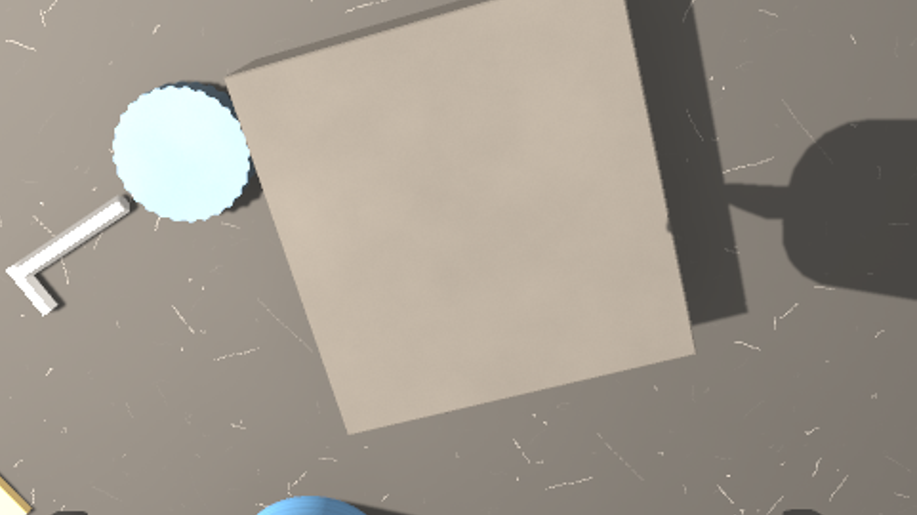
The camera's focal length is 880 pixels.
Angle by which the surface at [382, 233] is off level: 0°
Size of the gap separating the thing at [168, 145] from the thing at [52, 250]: 0.4 inches
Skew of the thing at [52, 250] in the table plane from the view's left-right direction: 32°
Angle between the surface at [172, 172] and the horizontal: 0°
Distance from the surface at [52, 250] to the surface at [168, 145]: 2.9 inches
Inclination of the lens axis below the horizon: 71°
